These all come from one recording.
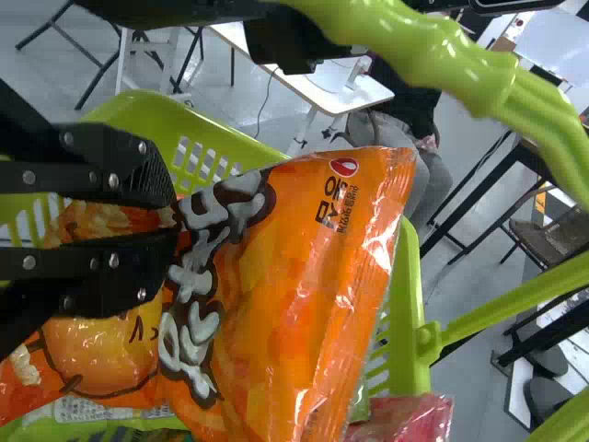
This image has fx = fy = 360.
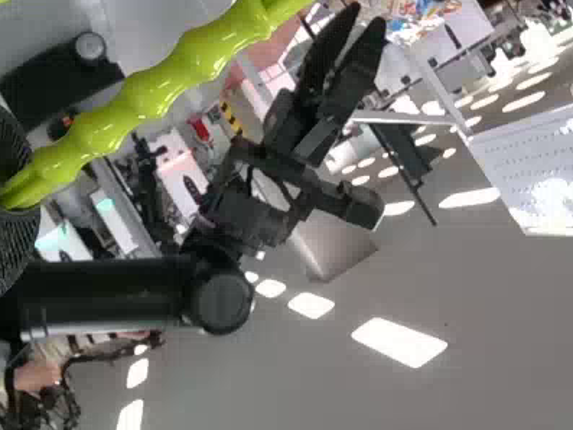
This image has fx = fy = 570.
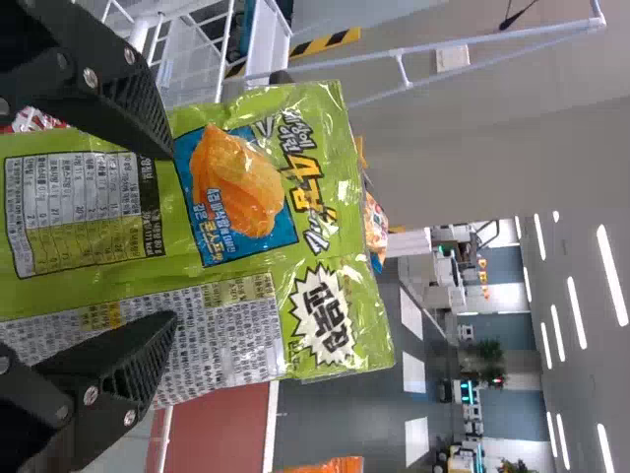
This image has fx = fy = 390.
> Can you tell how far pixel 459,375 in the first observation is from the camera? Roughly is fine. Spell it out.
one hundred sixty centimetres
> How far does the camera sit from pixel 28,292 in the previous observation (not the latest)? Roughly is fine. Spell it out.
fifty-one centimetres
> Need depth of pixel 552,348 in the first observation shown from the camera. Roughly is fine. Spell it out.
one hundred ninety-one centimetres
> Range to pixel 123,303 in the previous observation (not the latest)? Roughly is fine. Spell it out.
fifty-four centimetres
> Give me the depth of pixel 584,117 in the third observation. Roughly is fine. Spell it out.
one hundred twenty-seven centimetres
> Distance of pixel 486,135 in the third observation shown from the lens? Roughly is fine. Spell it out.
one hundred thirty-nine centimetres
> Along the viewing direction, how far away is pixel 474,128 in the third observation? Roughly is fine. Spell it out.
one hundred thirty-six centimetres
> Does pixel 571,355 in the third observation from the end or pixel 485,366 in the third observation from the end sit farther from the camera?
pixel 571,355 in the third observation from the end
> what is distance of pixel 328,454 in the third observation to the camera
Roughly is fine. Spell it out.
two hundred eighty-eight centimetres
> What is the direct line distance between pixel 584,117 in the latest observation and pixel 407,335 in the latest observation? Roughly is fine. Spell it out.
four hundred eighty-nine centimetres
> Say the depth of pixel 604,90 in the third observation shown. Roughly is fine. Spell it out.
one hundred twenty-one centimetres
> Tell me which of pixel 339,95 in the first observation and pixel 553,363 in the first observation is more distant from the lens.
pixel 553,363 in the first observation
